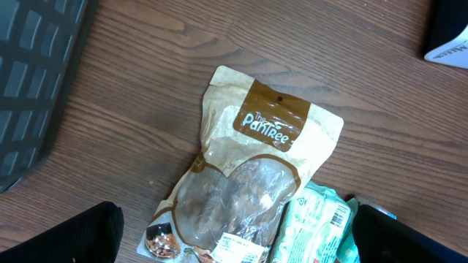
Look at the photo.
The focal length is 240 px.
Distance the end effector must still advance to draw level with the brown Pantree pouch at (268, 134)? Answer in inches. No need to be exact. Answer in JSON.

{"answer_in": 6}

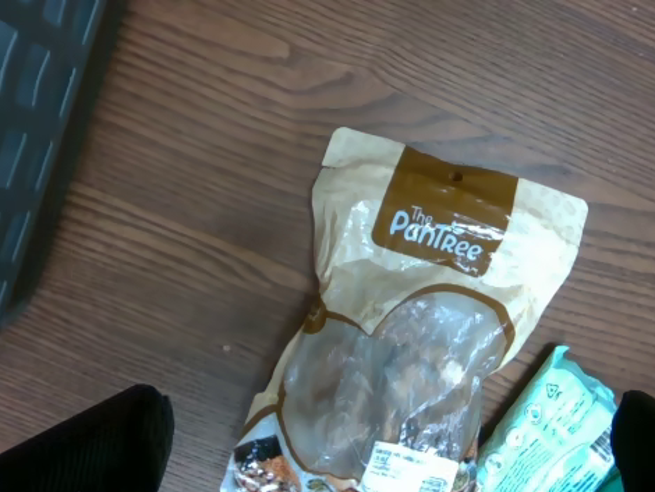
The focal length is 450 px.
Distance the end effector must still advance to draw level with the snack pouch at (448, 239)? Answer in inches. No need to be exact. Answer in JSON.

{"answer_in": 6}

